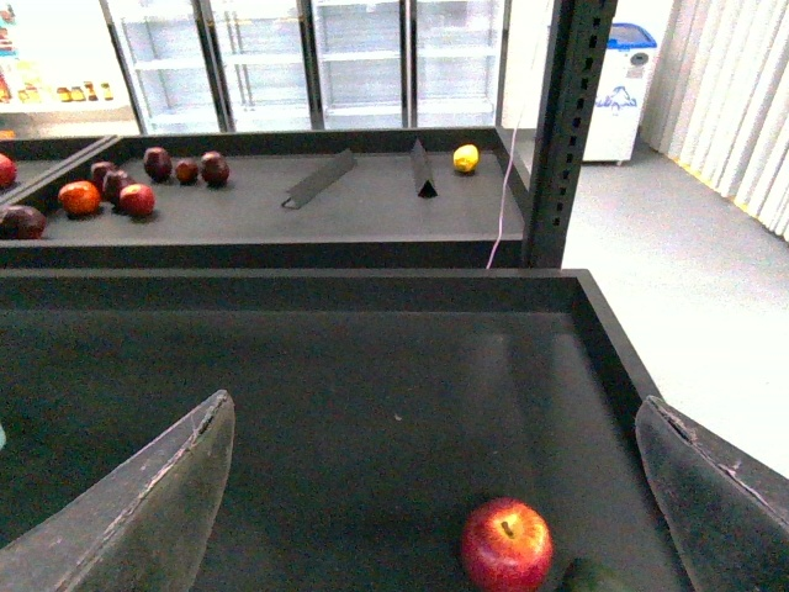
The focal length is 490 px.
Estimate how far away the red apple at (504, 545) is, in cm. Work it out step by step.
Actual span ~ 7.8 cm
Opposite edges: (461, 545), (551, 545)
Apparent span = 551 - 461 = 90 px
Depth = focal length * actual span / apparent span = 490 * 7.8 / 90 = 42.5 cm
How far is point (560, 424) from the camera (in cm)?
61.2
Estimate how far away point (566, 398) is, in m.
0.65
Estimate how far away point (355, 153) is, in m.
1.50
